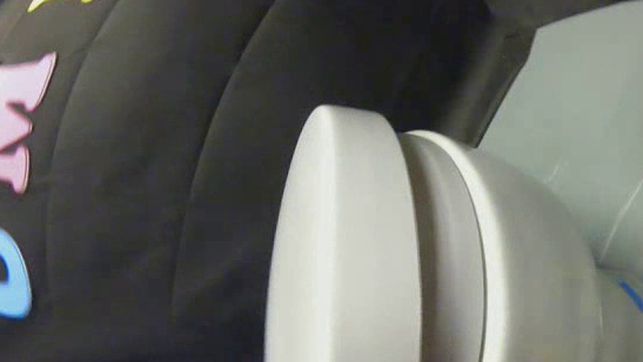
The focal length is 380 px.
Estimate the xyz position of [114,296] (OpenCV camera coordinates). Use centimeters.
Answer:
(-53.2, 26.5, 81.8)

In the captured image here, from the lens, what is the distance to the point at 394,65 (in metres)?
0.80

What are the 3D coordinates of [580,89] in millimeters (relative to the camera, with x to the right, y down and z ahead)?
(406, -210, 535)

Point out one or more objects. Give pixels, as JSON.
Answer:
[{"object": "bowl", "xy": [542, 317]}, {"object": "seat", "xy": [448, 293]}]

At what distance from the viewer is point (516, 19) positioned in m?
0.76

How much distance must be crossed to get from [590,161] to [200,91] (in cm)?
70.9

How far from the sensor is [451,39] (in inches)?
31.32

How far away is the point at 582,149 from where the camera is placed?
0.50 metres

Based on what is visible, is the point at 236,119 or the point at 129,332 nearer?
the point at 236,119

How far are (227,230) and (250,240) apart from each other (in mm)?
60

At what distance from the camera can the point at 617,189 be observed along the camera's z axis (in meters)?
0.40

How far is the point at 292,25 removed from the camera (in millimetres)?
733

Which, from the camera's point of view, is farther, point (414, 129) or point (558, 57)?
point (414, 129)

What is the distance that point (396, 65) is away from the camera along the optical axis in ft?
2.61

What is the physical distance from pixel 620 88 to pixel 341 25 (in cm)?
53.6

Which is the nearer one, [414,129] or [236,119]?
[236,119]

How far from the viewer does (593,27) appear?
53.2 cm

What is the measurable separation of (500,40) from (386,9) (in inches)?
11.26
